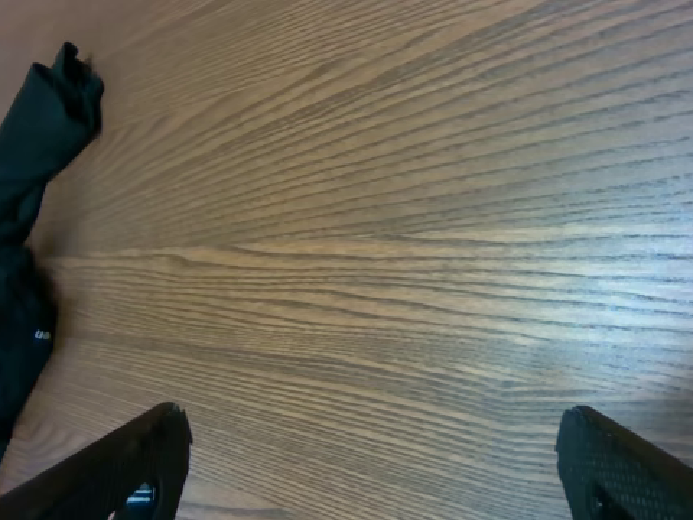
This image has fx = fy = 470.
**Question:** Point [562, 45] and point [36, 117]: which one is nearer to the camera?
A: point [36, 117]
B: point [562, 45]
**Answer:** B

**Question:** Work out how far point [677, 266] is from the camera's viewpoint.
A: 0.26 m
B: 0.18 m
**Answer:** B

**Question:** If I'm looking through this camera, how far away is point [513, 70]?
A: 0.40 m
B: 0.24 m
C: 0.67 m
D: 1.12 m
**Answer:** B

